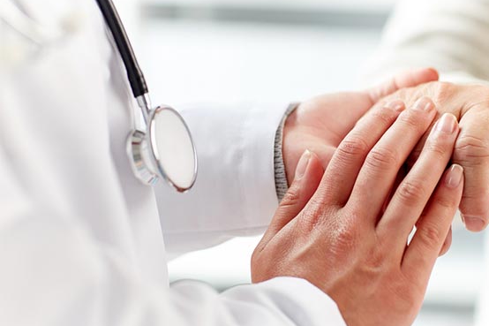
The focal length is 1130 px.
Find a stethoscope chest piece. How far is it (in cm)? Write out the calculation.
Location: (164, 150)
Endpoints: (151, 111), (177, 191)
Size in pixels = √((177 - 151)² + (191 - 111)²) = 84 px
Real size ≈ 5.0 cm
Distance = focal length × real size / size in pixels = 1130 × 5.0 / 84 = 67.3 cm
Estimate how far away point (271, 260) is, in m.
0.695
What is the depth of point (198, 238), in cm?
86.0
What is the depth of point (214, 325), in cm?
60.8
